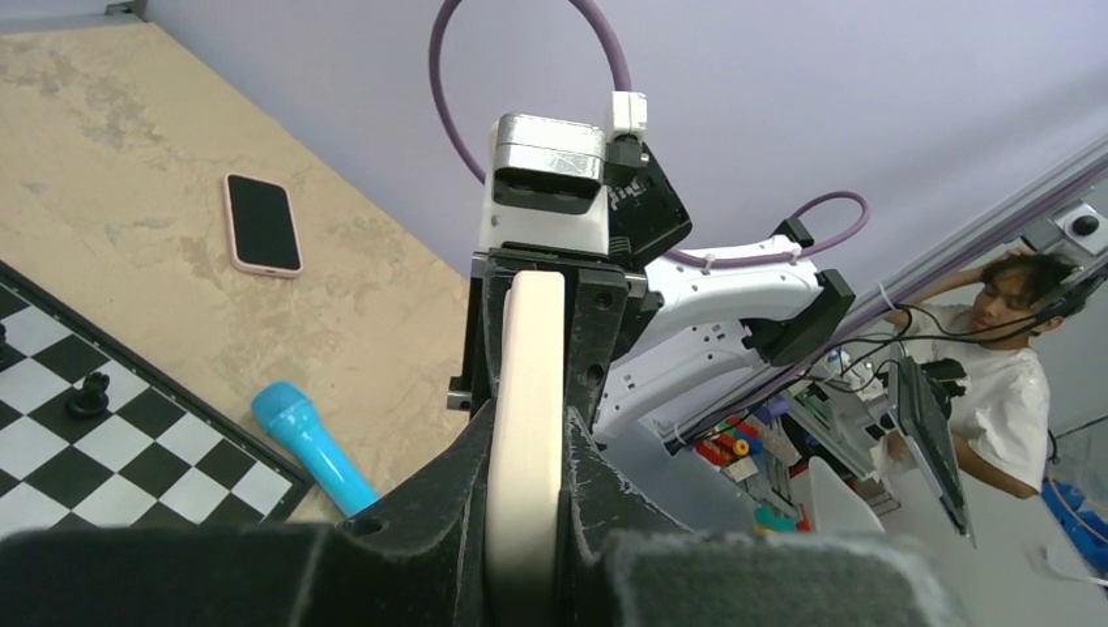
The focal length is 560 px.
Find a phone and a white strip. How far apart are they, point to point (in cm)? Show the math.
Phone: at (263, 235), depth ≈ 65.9 cm
White strip: at (524, 457), depth ≈ 9.5 cm
Gap in the image plane ≈ 36.8 cm
Depth gap = 65.9 − 9.5 = 56.4 cm
Total distance = √(gap in the image plane² + depth gap²) = √(36.8² + 56.4²) = 67.3 cm
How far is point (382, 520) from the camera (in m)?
0.07
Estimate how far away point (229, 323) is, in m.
0.57
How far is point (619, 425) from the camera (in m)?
0.59
